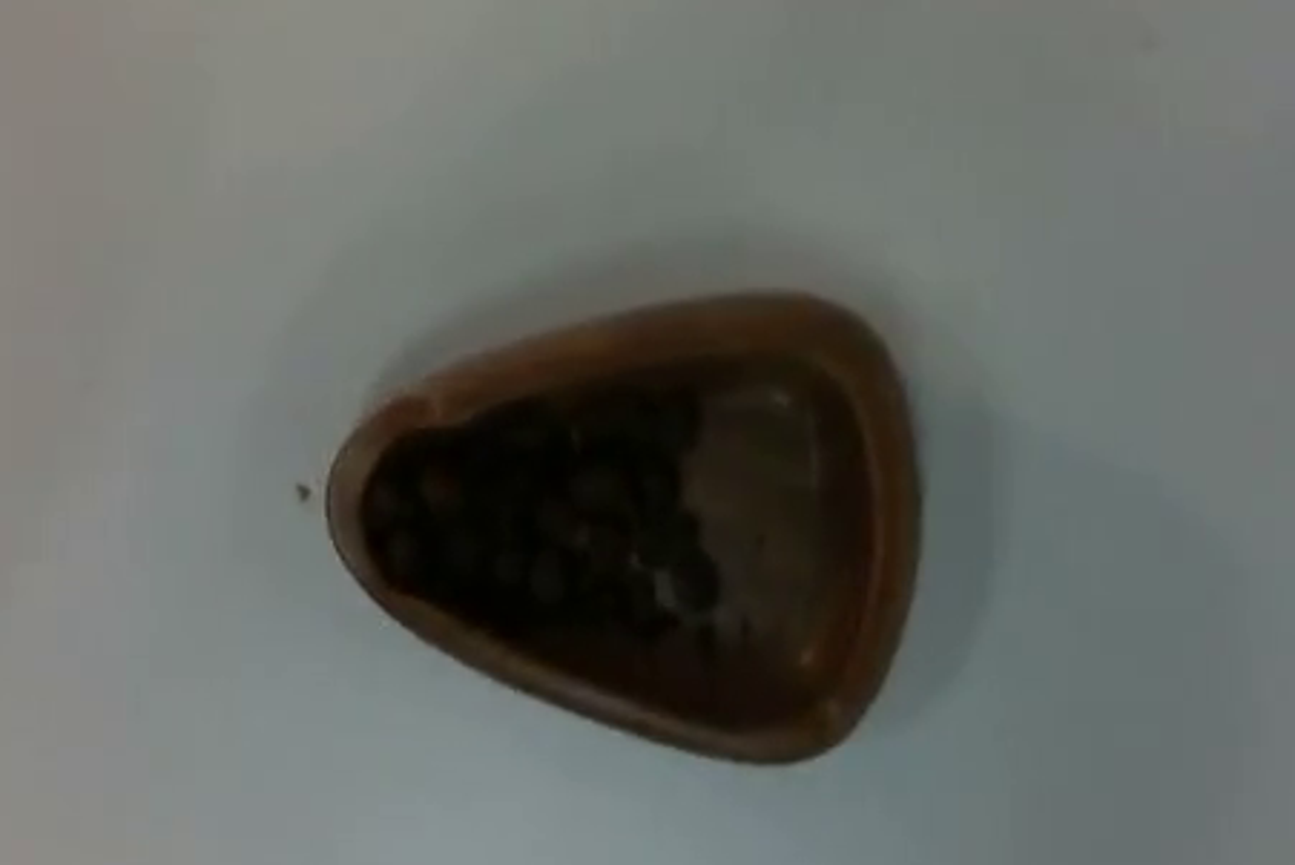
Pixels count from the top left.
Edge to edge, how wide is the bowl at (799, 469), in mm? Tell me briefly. Around 67 millimeters, I'd say.
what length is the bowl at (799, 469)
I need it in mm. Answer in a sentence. My estimate is 94 millimeters.
